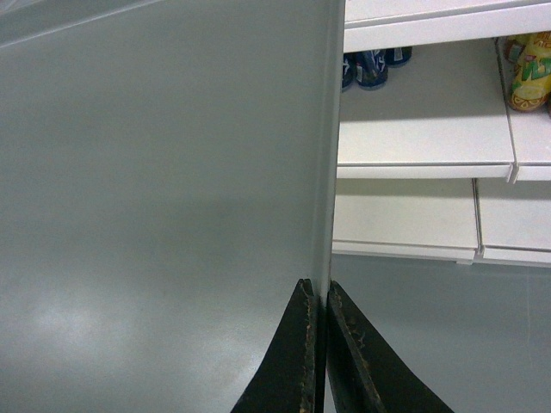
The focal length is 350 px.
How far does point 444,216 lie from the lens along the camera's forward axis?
86.0cm

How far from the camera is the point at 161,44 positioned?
175mm

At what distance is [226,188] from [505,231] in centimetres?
86.3

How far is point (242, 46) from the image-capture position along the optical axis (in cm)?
15.4

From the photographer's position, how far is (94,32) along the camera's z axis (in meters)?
0.20

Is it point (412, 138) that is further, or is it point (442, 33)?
point (412, 138)

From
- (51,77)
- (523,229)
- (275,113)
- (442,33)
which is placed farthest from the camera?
(523,229)

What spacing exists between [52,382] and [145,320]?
43mm

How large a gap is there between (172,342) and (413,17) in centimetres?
37.1

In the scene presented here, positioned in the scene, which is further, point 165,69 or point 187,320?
point 165,69

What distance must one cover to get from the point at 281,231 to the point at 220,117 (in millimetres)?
60

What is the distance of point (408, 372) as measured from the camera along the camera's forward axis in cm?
6.6

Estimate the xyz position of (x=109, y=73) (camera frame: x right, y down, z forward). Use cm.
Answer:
(-9.1, -7.3, 18.2)

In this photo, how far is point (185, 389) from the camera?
0.350ft

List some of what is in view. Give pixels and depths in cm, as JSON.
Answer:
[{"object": "tray", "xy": [163, 171], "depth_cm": 14.4}]

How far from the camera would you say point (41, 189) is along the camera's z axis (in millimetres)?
168

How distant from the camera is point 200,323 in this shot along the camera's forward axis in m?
0.11

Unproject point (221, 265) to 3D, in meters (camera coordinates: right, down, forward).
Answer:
(-0.021, 0.018, 0.119)
